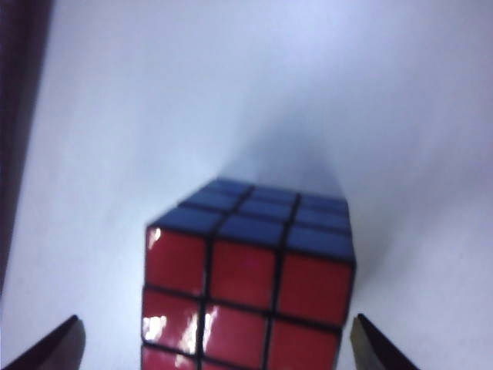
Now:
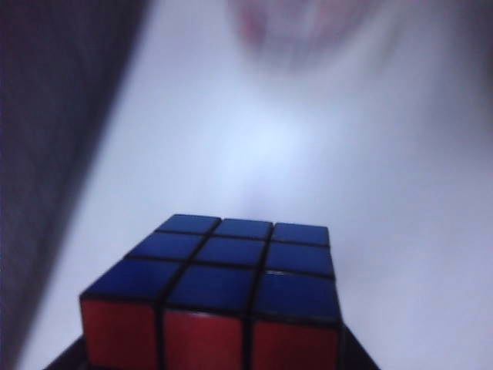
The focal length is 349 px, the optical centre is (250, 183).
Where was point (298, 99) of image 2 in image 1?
out of view
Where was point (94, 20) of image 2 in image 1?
out of view
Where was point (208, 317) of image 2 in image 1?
moved
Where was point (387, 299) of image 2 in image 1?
[468, 56]
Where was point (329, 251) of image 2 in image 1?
on the gripper
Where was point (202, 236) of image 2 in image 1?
on the gripper
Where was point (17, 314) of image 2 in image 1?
[2, 78]
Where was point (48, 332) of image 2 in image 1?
[48, 108]
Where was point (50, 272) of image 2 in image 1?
[33, 31]
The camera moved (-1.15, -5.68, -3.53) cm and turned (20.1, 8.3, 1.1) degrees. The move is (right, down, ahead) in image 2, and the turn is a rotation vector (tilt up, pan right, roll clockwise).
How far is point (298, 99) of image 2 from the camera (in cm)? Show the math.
Match in image 1: out of view, so can't triangulate
Depth ≈ 18.9 cm
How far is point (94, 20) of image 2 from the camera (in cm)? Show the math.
Match in image 1: out of view, so can't triangulate
Depth ≈ 17.9 cm
